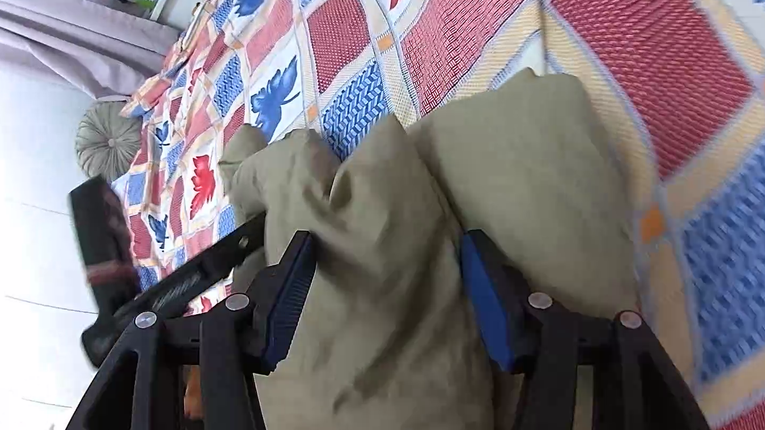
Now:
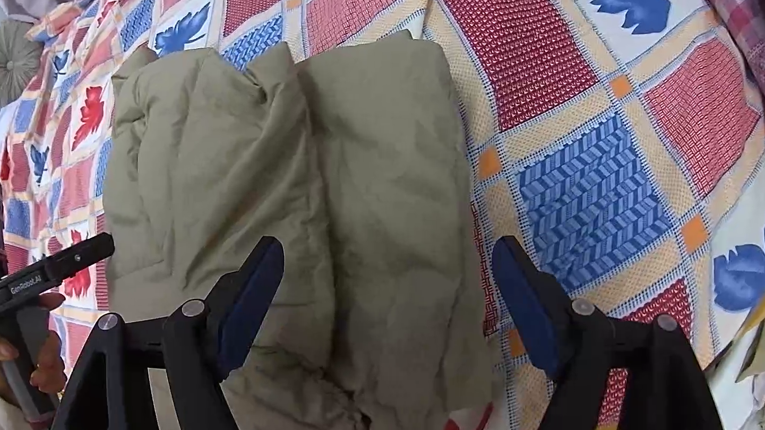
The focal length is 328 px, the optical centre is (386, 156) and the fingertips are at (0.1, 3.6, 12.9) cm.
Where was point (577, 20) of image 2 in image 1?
[711, 5]
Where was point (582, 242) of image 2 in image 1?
[747, 309]
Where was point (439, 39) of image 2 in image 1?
[568, 65]
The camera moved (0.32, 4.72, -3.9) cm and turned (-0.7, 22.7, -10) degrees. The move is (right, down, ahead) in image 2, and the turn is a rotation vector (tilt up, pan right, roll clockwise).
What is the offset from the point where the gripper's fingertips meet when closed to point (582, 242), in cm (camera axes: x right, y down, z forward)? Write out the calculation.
Match in image 1: (747, 309)
Lens distortion: too large to triangulate
Depth by eye ≈ 16.4 cm
Right of the camera ≈ 11.6 cm
Down from the camera ≈ 5.1 cm
Offset = (right, down, depth) - fingertips = (11.6, 5.1, 16.4) - (0.1, 3.6, 12.9) = (11.5, 1.5, 3.5) cm
Between the fingers? no
